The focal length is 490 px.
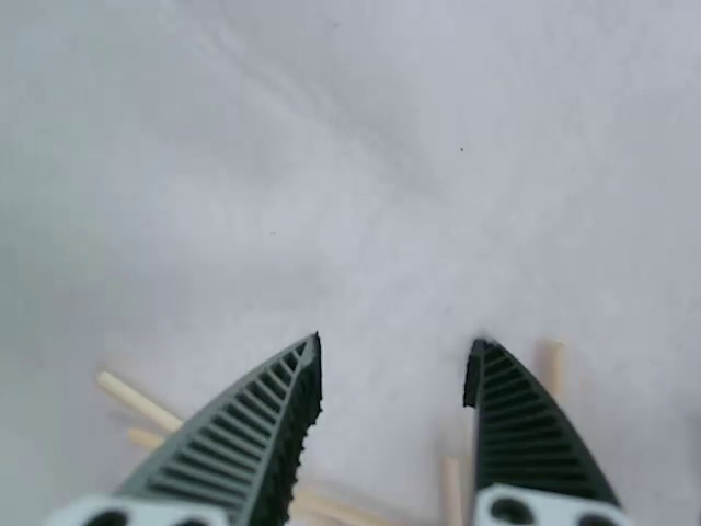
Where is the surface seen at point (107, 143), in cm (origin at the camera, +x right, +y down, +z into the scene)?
(-7.9, -3.9, 16.1)

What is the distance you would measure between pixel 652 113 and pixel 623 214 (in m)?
0.034

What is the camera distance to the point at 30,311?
6.78 inches

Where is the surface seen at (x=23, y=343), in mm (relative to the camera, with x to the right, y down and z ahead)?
(-115, 28, 175)

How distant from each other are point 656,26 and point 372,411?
16.1cm

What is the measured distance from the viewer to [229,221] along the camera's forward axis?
0.168 m

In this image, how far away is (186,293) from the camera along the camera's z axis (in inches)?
6.80

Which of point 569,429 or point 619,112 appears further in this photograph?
point 619,112

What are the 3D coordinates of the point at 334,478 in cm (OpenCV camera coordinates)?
(-0.6, 8.2, 19.0)

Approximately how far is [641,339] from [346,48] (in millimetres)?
146

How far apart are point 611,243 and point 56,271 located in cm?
19.2

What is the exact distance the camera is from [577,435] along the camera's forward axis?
9.0 cm

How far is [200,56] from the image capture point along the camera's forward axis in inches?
6.17

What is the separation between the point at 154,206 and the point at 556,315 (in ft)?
0.476

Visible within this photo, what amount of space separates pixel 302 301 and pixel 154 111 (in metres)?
0.079

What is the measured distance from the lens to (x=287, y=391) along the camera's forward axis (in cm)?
10.5

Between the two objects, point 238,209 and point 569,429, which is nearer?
point 569,429

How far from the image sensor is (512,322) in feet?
0.586

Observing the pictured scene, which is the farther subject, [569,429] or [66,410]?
[66,410]

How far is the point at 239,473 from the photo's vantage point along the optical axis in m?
0.084

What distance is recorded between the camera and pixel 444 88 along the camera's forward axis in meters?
0.161
